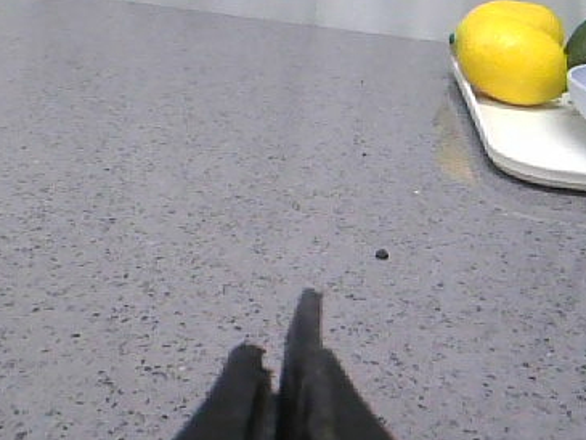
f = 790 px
<question>The grey counter at (66, 196) and the spot at pixel (358, 400): which of them is farther from the lens?</question>
<answer>grey counter at (66, 196)</answer>
<question>Please report the distance between the lens and the spot at pixel (394, 45). I need it in millimetres. Leave out the unit.</question>
<answer>723</answer>
<question>Can you tell how far the spot at pixel (101, 342) is from the camera? I need it in millimetres. Leave out the unit.</question>
<answer>258</answer>
<question>How far back from the lens is the spot at pixel (180, 350)? I need it in millimetres. Leave out the unit.</question>
<answer>258</answer>
<question>How far back from the lens is the spot at pixel (500, 256)? I need it in millimetres. Leave out the unit.</question>
<answer>345</answer>
<question>What's nearer the camera in this picture, the spot at pixel (278, 185) or the spot at pixel (158, 376)?</question>
<answer>spot at pixel (158, 376)</answer>
